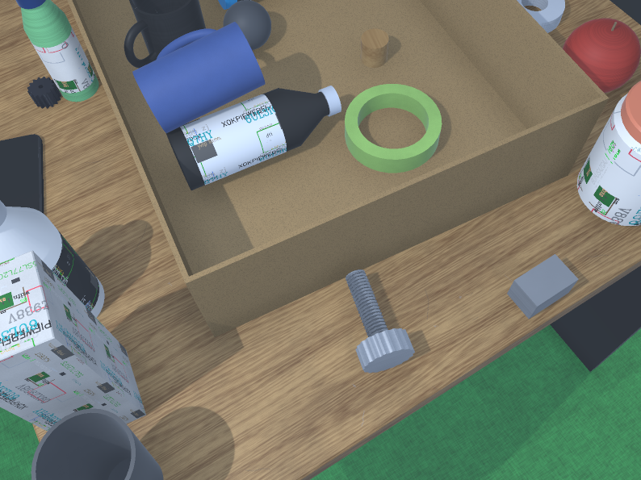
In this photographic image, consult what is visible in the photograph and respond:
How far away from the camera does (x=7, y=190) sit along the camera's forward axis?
0.67m

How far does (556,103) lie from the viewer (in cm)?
62.3

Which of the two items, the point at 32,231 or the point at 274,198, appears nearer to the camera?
the point at 32,231

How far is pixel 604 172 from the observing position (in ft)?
1.93

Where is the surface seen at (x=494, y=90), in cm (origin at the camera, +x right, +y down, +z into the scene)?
(19.9, -17.0, 71.9)

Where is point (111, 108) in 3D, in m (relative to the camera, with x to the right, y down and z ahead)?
(-0.243, -0.153, 0.733)

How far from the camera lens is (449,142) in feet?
2.25

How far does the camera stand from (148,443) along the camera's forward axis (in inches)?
21.55

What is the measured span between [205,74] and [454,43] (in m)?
0.33

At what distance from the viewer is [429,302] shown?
23.63 inches

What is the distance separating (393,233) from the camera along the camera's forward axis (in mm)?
584

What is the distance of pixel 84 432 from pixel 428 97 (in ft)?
1.55

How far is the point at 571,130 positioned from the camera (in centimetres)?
57.6

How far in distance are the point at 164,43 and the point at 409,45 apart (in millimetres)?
288

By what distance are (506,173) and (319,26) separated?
1.080 feet

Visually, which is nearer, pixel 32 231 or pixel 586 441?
pixel 32 231

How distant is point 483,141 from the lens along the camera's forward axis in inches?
26.97

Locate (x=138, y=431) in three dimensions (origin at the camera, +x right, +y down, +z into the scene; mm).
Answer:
(-159, 168, 553)

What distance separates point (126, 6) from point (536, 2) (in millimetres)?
518

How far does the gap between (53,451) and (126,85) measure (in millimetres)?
447

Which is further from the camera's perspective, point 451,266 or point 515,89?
point 515,89

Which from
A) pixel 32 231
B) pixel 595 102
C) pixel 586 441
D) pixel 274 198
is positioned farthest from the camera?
pixel 586 441

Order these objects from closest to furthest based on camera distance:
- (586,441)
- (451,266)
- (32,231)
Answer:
(32,231) → (451,266) → (586,441)
